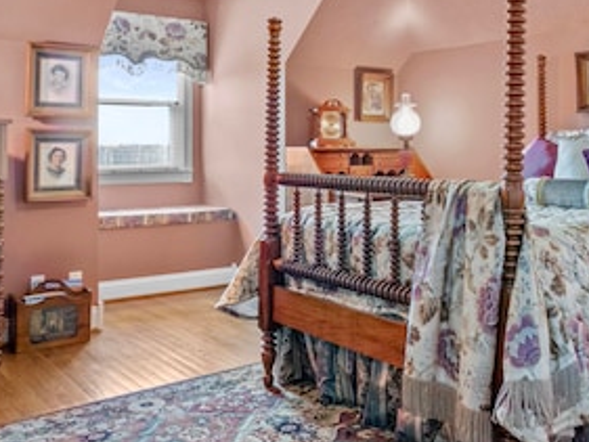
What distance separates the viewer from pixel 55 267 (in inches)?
176

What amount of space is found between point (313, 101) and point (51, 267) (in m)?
2.20

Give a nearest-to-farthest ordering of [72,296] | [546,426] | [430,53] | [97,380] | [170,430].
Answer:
1. [546,426]
2. [170,430]
3. [97,380]
4. [72,296]
5. [430,53]

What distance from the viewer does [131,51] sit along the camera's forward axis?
219 inches

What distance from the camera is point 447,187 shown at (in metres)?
2.28

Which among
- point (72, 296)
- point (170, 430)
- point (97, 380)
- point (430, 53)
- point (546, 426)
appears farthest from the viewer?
point (430, 53)

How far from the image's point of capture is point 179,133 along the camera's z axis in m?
6.08

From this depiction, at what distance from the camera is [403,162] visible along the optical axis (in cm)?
538

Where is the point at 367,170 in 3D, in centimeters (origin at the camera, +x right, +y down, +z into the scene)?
(58, -40, 533)

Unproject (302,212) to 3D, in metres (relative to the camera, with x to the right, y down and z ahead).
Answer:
(0.05, -0.04, 3.27)

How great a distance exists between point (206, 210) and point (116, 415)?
2828mm

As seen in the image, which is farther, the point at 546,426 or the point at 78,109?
the point at 78,109

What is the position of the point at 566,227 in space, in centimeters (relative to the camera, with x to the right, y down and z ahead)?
(98, 2, 239)

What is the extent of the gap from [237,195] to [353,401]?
293 centimetres

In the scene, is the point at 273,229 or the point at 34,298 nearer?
the point at 273,229

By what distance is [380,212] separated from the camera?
299cm

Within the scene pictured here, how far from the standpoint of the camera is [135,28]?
557 centimetres

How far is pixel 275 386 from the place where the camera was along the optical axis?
10.9ft

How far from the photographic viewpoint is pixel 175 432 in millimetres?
2877

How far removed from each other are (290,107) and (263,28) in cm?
65

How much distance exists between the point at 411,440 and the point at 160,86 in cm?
416

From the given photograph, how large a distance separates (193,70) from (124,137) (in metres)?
0.79

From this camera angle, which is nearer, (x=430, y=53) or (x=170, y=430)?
(x=170, y=430)
